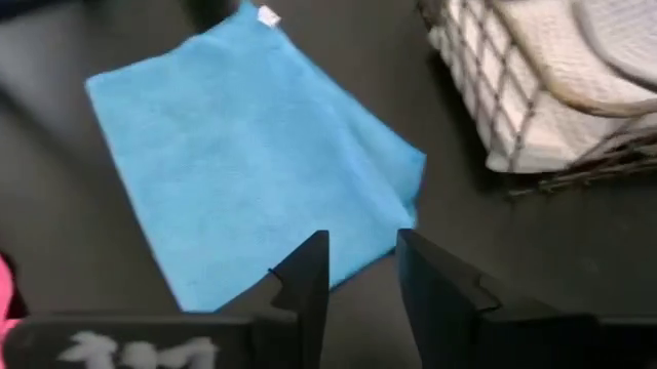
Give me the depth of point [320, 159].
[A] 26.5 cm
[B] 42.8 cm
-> A
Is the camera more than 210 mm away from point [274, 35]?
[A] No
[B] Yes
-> B
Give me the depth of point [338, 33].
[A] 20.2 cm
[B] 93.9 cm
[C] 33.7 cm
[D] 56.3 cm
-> C
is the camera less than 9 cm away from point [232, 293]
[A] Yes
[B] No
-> B
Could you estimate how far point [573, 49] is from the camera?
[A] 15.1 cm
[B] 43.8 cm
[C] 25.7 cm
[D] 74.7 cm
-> C
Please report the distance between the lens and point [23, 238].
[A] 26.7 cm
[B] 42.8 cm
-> A
